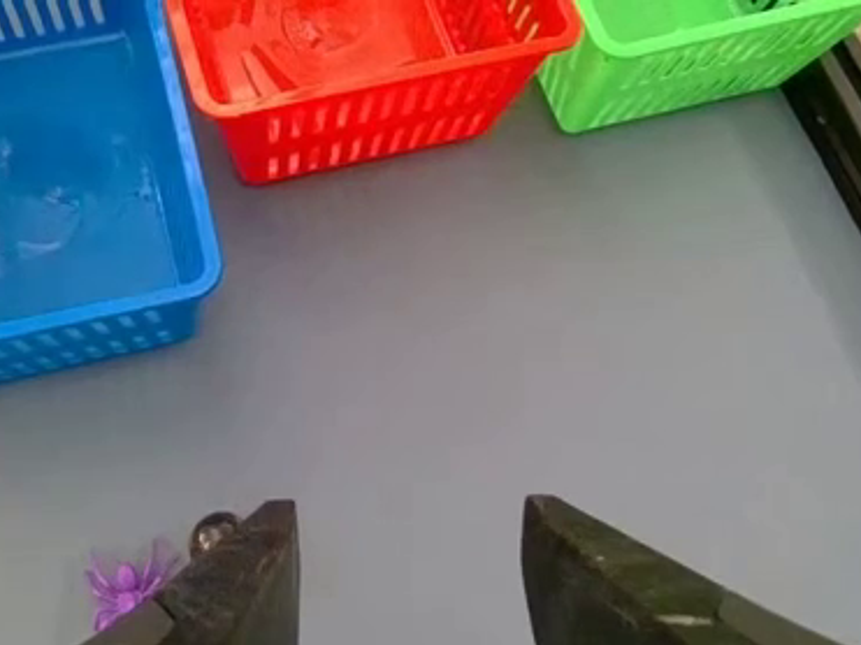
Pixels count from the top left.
fingertip-to-green basket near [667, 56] displacement:
Right by 9 cm; up by 8 cm; forward by 15 cm
